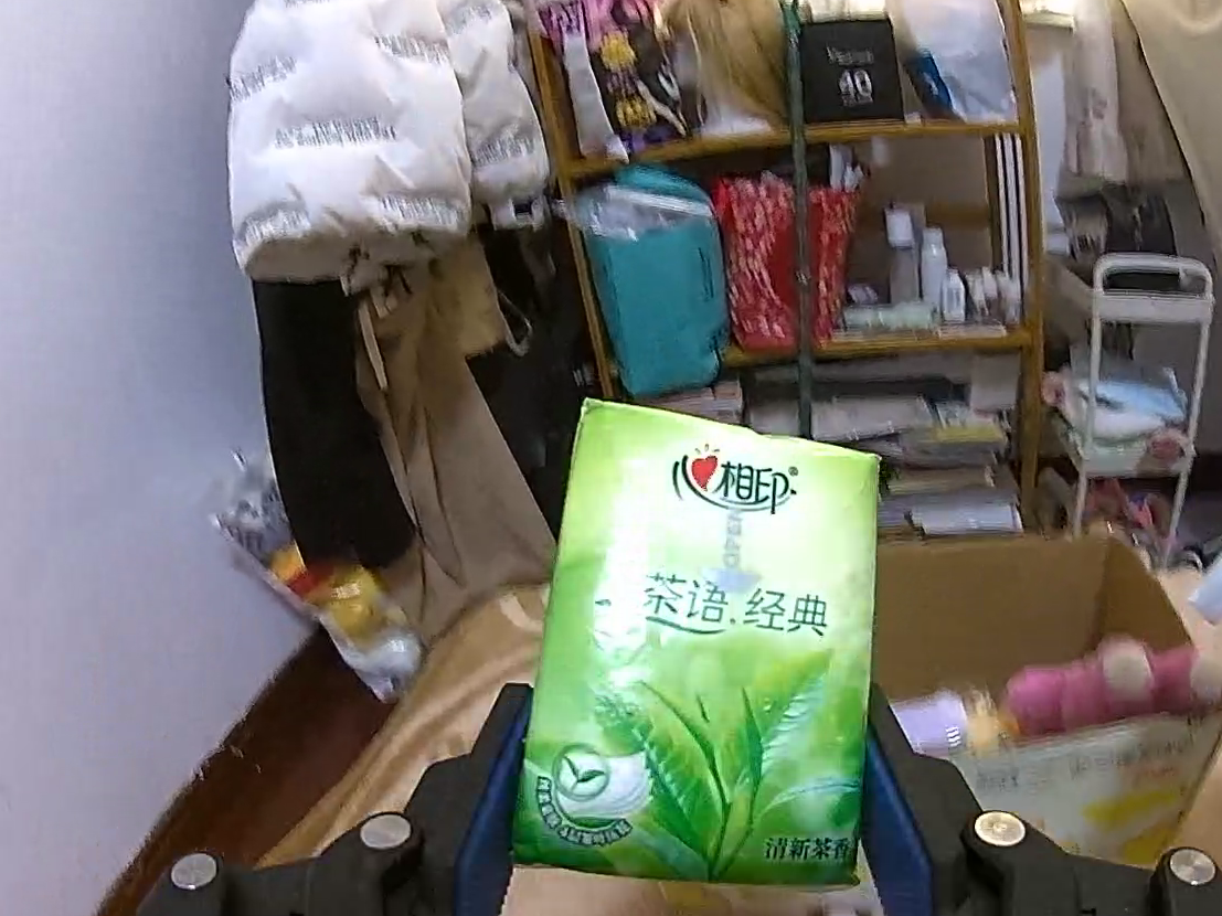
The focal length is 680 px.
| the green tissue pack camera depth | 10 cm. |
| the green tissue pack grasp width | 5 cm. |
